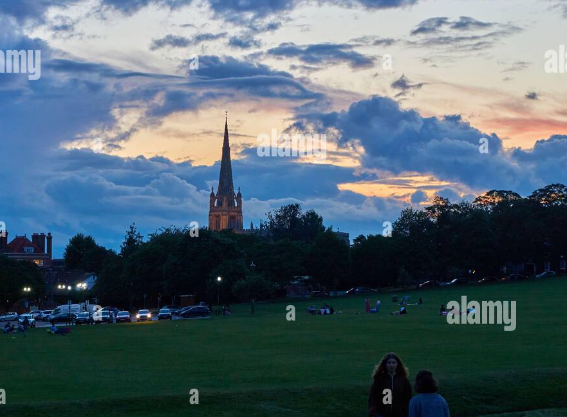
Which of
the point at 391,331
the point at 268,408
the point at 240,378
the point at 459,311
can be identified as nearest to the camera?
the point at 268,408

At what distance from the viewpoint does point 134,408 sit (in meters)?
27.6

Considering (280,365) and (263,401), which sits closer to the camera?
(263,401)

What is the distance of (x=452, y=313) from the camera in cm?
7229

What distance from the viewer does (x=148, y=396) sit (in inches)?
1151

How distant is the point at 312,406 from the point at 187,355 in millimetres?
19197

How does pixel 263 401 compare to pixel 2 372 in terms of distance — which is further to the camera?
pixel 2 372

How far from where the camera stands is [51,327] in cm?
7772

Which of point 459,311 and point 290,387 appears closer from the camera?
point 290,387

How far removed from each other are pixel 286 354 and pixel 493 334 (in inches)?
585

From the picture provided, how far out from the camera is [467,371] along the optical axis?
34.6 meters

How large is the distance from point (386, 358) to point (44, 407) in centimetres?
1551

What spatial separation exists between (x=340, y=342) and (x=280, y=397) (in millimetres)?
23646

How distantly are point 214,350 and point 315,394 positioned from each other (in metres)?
20.7

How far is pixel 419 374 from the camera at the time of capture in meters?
14.8

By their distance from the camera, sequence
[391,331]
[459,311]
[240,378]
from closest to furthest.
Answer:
[240,378] → [391,331] → [459,311]

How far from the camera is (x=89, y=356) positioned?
47903mm

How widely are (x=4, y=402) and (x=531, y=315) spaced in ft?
163

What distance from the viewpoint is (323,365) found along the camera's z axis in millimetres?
38719

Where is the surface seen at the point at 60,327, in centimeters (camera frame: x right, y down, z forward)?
(-1867, 992, 7595)

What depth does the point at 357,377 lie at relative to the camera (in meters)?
34.1

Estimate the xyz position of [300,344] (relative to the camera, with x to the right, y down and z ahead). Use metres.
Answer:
(0.99, 7.75, 51.65)

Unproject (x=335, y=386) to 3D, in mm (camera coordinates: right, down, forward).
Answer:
(1778, 6059, 30940)
